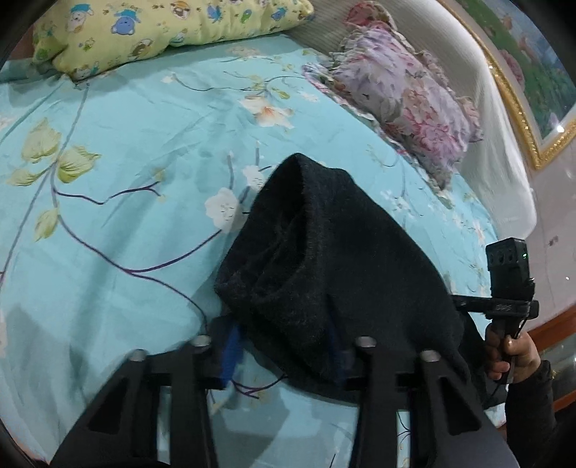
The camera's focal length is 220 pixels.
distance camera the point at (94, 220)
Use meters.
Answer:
0.091 meters
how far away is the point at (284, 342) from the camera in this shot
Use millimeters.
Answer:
105 millimeters
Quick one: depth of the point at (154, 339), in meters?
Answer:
0.089 meters
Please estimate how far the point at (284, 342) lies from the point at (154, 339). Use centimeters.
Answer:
6.7 centimeters
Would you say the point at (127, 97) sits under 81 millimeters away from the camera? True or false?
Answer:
False
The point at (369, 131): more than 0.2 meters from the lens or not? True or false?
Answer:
True
